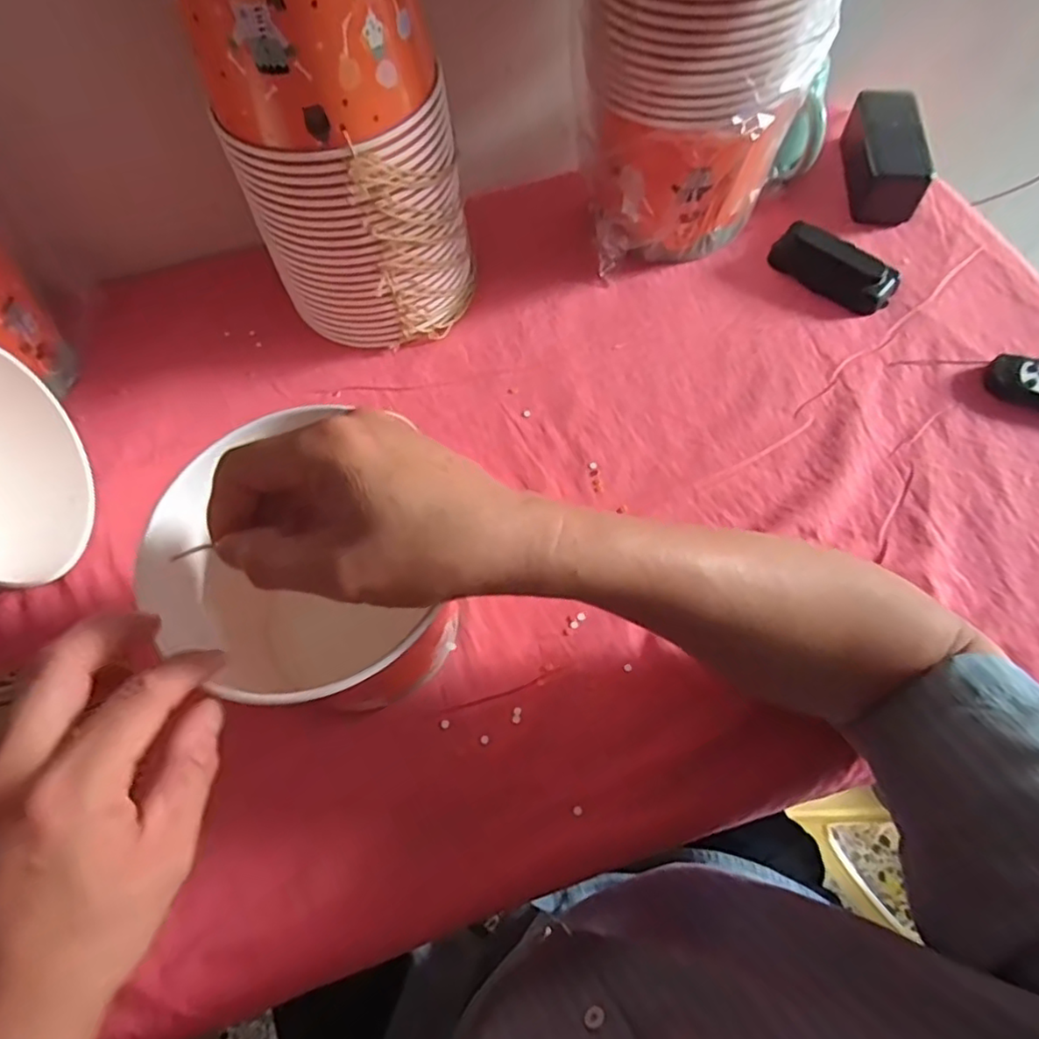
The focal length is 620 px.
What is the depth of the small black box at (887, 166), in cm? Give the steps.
Edge pixels: (875, 90), (895, 226)
Physical size ≈ 12.9 cm
Size in the image = √((895 − 875)² + (226 − 90)²) = 137 px
Distance from the camera = focal length × physical size ÷ size in the image = 620 × 12.9 ÷ 137 = 58.4 cm
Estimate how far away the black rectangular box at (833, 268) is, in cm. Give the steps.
Edge pixels: (775, 241), (889, 301)
Physical size ≈ 11.4 cm
Size in the image = √((889 − 775)² + (301 − 241)²) = 129 px
Distance from the camera = focal length × physical size ÷ size in the image = 620 × 11.4 ÷ 129 = 54.8 cm
